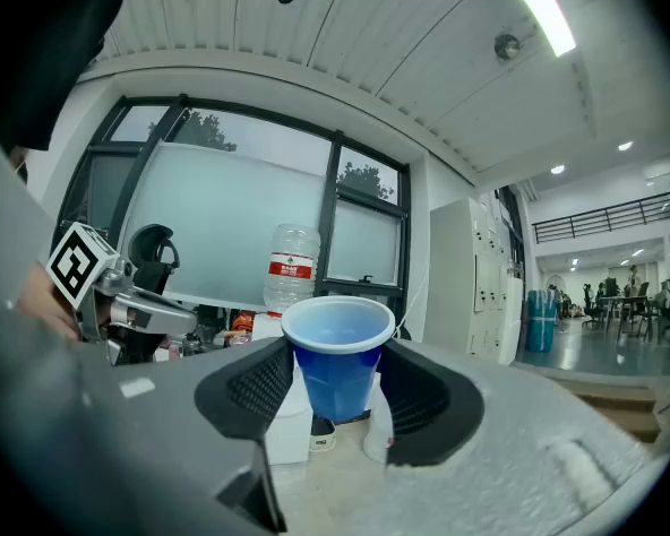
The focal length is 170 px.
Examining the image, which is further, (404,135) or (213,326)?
(404,135)

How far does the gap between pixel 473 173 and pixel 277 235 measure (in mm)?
2726

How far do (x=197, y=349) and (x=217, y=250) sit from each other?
2.259 feet

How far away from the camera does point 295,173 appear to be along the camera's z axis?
1316 millimetres

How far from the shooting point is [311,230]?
78.3 cm

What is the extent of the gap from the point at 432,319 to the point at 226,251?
1.67 m

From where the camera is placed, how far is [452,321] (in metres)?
1.09

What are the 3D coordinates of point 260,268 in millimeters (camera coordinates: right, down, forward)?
(-546, 7, 1205)

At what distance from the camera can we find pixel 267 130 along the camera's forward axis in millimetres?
1232

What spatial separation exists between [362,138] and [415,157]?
649 mm

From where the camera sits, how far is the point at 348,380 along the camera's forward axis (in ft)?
0.28

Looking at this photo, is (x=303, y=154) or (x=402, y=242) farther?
(x=402, y=242)

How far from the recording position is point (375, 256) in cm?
156.6

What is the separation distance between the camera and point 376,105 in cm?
121.3

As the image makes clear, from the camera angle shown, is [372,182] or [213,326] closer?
[213,326]

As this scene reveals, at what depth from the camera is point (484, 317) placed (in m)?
1.03

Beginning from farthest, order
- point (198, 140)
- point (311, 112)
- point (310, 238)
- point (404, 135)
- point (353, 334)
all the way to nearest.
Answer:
point (404, 135) > point (311, 112) > point (198, 140) > point (310, 238) > point (353, 334)

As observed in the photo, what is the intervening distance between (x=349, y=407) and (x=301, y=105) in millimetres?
1886

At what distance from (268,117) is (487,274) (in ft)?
7.58

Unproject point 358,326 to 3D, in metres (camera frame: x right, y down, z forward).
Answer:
(0.015, 0.038, 0.108)

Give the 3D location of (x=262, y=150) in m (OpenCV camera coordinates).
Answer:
(-0.629, -0.992, 1.213)

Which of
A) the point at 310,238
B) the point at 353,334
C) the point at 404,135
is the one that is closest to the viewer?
the point at 353,334

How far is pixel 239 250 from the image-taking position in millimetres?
1149
